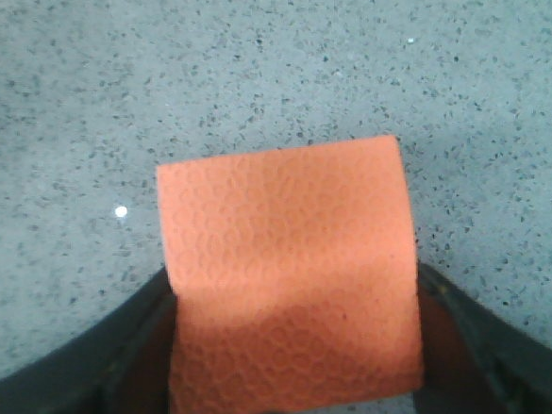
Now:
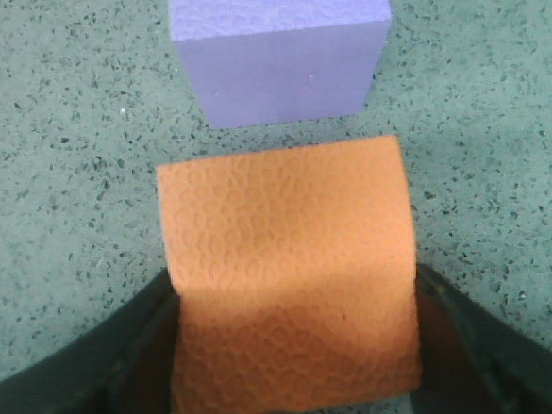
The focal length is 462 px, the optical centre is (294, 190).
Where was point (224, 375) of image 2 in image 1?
moved
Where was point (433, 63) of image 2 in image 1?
[24, 142]
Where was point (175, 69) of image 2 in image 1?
out of view
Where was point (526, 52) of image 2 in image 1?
[122, 127]
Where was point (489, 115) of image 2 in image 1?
[69, 195]
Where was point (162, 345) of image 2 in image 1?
on the gripper
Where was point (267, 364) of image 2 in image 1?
moved
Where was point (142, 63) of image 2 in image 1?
out of view
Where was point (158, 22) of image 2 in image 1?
out of view
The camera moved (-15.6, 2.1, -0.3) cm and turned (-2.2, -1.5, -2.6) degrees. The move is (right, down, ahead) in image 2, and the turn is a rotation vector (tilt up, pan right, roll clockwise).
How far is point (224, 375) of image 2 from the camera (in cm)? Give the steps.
Match in image 1: it moved, so can't triangulate
Depth by eye ~ 10.0 cm
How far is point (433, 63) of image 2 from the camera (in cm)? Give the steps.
Match in image 1: (24, 142)
Lens distortion: small
With the camera's turn undone = (24, 142) rotated by (2.2, 1.5, 2.6) degrees = (41, 113)
Disparity in x = 41 - 433 = -392 px
Pixels from centre = 41 - 294 = -253 px
Depth = (focal length * move right - pixels from centre * move ahead) / disparity = (462 * (-15.6) - (-253) * (-0.3)) / (-392) = (-7207.2 - 75.9) / (-392) = -7283.1 / (-392) = 18.6 cm
